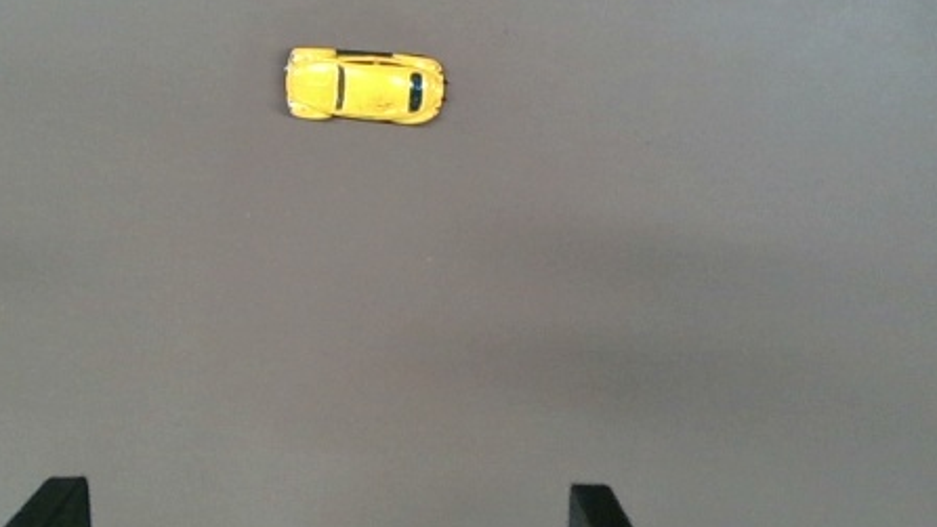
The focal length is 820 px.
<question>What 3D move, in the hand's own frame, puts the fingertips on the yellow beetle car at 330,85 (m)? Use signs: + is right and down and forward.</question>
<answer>(-0.024, -0.095, 0.381)</answer>
